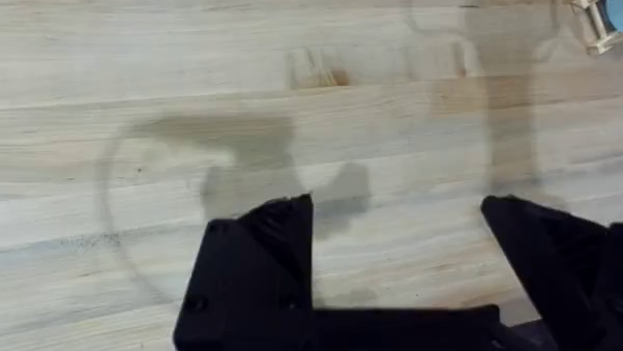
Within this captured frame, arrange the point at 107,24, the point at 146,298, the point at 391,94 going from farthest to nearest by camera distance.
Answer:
1. the point at 391,94
2. the point at 146,298
3. the point at 107,24

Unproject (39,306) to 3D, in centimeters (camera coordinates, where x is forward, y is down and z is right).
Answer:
(39.8, 13.9, -28.7)

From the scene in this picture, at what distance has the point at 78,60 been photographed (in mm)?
392

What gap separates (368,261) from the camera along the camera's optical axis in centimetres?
48.4

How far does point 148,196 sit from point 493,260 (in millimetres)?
459

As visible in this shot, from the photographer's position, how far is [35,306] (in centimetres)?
39.7

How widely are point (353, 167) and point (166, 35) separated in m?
0.26

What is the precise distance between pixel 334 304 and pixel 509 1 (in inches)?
18.27

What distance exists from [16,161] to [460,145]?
0.51m

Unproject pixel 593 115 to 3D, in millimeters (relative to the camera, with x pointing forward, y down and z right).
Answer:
(552, -88, 414)

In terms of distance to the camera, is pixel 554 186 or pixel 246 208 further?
pixel 554 186

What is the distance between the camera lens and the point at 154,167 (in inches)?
16.39

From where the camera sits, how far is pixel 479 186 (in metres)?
0.52

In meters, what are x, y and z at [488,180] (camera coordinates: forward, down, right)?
(0.518, 0.007, 0.244)

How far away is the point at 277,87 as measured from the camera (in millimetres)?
442

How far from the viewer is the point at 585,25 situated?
0.54 metres

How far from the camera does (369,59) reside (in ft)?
1.53

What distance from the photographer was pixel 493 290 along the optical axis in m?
0.53

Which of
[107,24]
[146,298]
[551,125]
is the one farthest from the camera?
[551,125]

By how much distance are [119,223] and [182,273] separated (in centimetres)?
8.9

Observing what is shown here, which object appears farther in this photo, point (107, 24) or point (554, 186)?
point (554, 186)

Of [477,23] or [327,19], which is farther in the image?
[477,23]

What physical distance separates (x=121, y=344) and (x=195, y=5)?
15.10 inches
